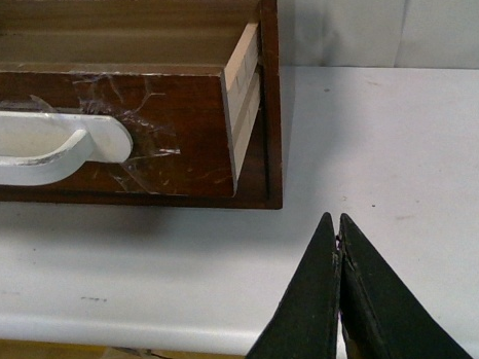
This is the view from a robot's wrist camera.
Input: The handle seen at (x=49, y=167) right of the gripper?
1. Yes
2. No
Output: 2
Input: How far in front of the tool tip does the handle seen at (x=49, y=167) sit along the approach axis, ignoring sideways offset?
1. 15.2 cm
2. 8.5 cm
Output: 2
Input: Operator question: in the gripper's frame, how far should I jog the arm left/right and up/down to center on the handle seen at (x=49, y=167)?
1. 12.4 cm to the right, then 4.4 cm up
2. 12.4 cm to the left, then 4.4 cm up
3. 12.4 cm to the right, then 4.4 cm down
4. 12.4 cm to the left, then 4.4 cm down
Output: 4
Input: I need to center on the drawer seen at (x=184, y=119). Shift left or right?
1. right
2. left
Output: 2
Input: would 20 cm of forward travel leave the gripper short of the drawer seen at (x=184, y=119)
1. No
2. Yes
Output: 1
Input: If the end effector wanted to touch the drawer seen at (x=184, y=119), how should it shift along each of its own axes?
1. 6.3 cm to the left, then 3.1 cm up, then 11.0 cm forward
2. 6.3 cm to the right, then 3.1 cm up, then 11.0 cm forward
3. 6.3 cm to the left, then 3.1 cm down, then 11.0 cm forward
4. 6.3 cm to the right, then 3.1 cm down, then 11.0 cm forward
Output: 3
